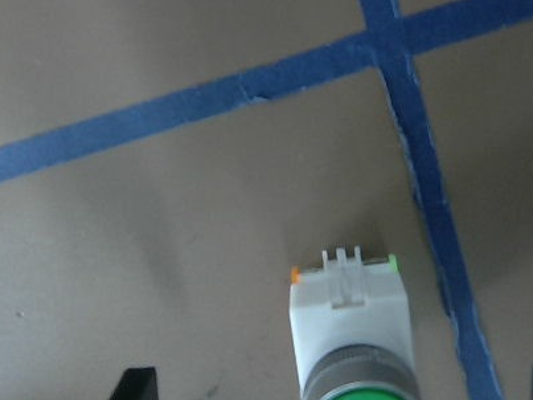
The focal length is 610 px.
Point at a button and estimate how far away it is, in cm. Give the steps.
Pixel: (351, 363)
Endpoints: (297, 368), (414, 356)
Size in the image = sqrt((414 - 297)^2 + (368 - 356)^2) = 118 px
Physical size: about 2.8 cm
Distance from the camera = focal length * physical size / size in the image = 610 * 2.8 / 118 = 14.5 cm
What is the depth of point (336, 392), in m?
0.128
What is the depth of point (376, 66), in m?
0.168
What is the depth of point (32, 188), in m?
0.177
